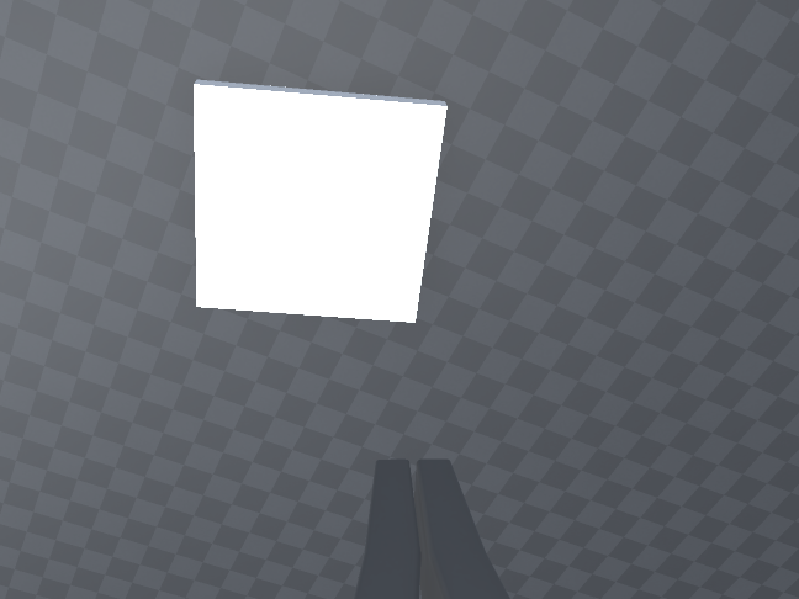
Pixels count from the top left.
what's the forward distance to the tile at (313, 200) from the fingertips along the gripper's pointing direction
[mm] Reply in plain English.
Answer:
The axial distance from the jaws to the tile at (313, 200) is 108 mm.
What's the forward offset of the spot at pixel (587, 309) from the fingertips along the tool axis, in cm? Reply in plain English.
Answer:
The along-axis distance from the fingertips to the spot at pixel (587, 309) works out to 11.2 cm.
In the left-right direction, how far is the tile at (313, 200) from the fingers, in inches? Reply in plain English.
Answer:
The lateral move that lines the hand up with the tile at (313, 200) is 0.6 in to the left.
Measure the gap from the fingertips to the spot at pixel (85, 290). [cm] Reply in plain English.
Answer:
The spot at pixel (85, 290) lies roughly 14.2 cm from the fingertips.
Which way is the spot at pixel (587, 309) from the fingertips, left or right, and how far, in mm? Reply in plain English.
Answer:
Compared with the fingertips, the spot at pixel (587, 309) sits off to the side by 62 mm to the right.
